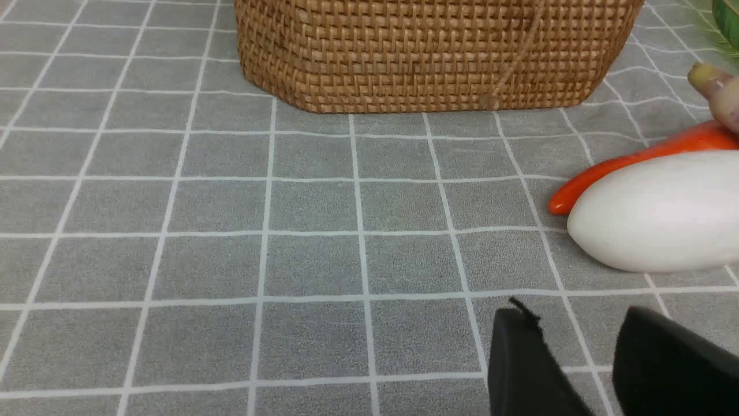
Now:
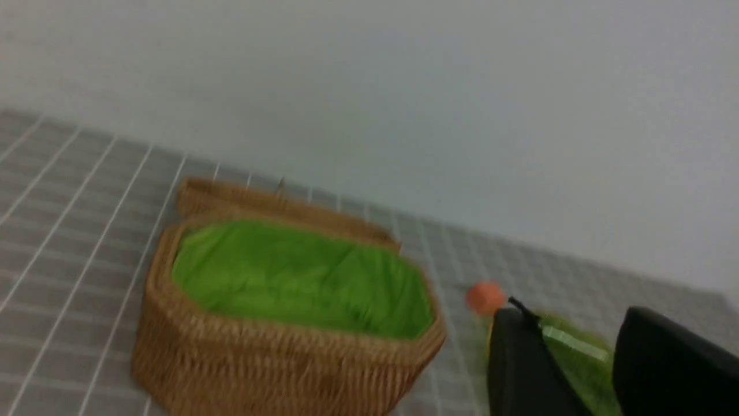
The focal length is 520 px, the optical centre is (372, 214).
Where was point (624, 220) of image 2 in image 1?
out of view
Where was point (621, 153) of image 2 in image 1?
out of view
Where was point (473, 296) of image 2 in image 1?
out of view
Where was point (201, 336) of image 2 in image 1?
out of view
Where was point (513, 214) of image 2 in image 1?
out of view
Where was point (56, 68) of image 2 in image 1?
out of view
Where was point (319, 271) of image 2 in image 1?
out of view
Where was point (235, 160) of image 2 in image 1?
out of view
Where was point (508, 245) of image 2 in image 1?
out of view
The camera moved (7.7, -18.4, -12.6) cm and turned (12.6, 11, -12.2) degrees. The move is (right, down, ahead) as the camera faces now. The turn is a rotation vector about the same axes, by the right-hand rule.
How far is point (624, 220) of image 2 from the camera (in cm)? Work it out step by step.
Match in image 1: out of view, so can't triangulate
Depth by eye ≈ 91.8 cm
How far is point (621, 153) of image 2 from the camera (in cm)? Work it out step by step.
Match in image 1: out of view, so can't triangulate
Depth by eye ≈ 83.3 cm
